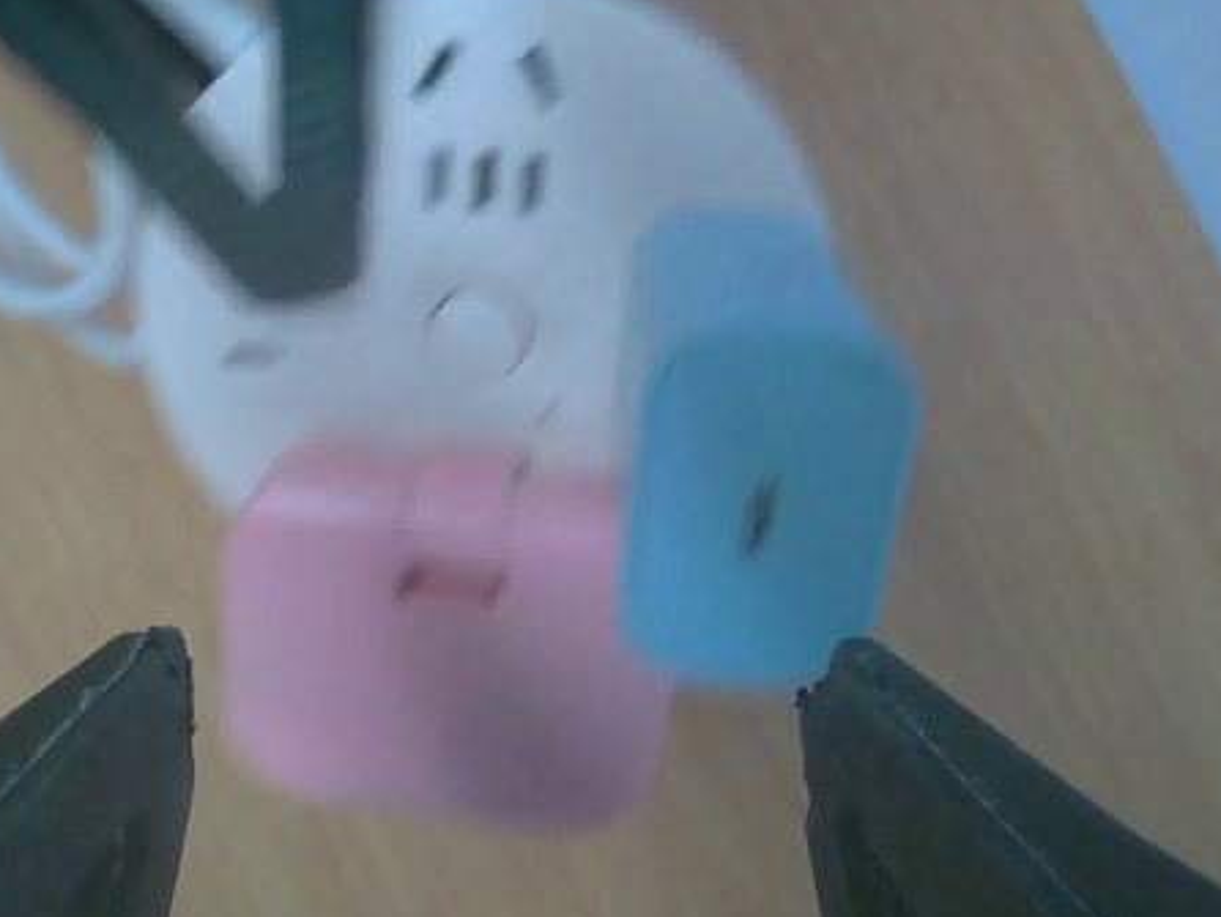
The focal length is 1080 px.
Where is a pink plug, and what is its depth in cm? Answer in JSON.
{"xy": [431, 663], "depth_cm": 14.3}
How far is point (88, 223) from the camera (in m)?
0.32
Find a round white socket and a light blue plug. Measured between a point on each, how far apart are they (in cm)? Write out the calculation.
Round white socket: pixel (472, 236), depth ≈ 14.2 cm
Light blue plug: pixel (759, 444), depth ≈ 9.9 cm
Difference across the image ≈ 3.5 cm
Depth difference = 14.2 - 9.9 = 4.3 cm
Distance = √(difference across the image² + depth difference²) = √(3.5² + 4.3²) = 5.5 cm
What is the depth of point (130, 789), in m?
0.08
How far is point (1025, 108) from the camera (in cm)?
46.8
